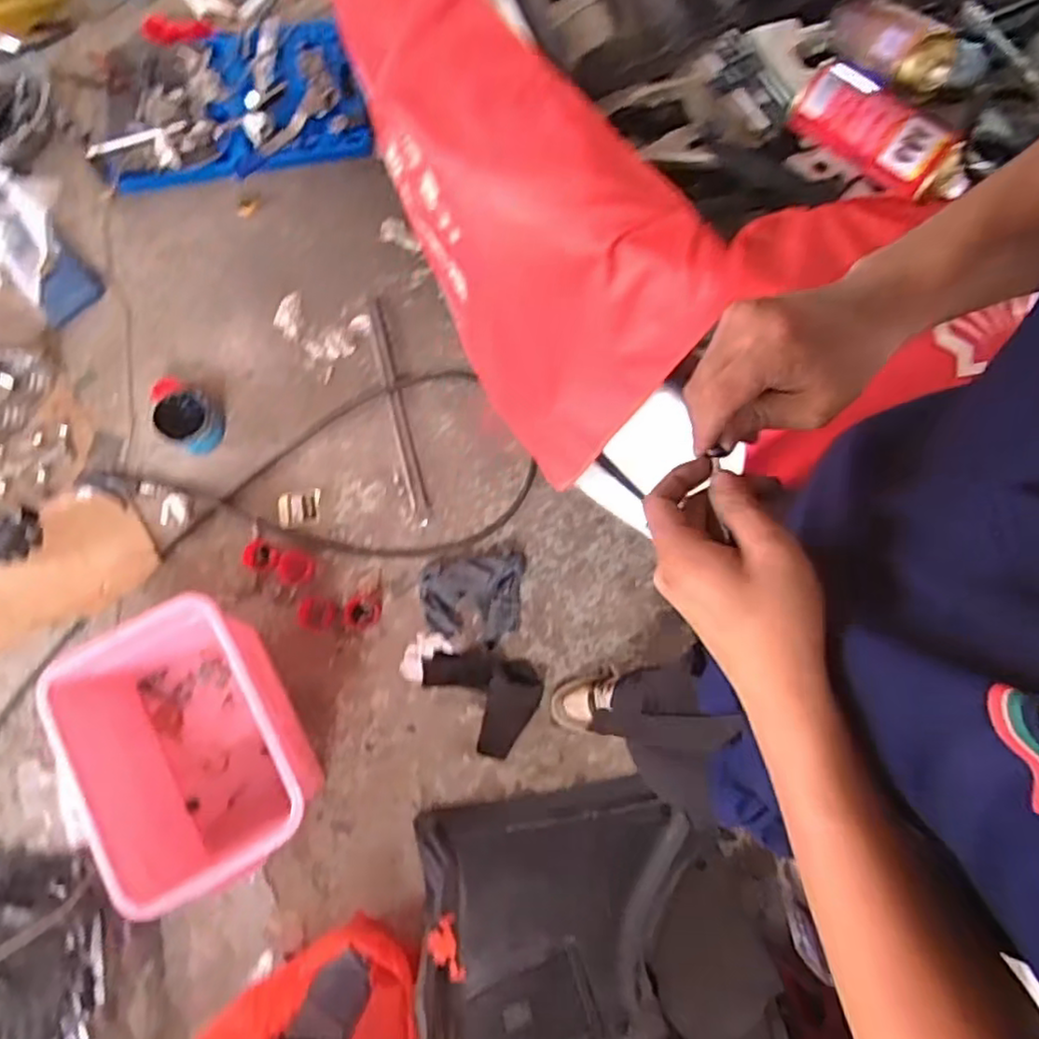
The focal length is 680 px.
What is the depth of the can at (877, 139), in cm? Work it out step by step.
Edges: (804, 86), (965, 190)
True size ≈ 19.9 cm
Apparent size = √((965 - 804)² + (190 - 86)²) = 192 px
Distance from the camera = focal length × true size / apparent size = 680 × 19.9 / 192 = 70.5 cm
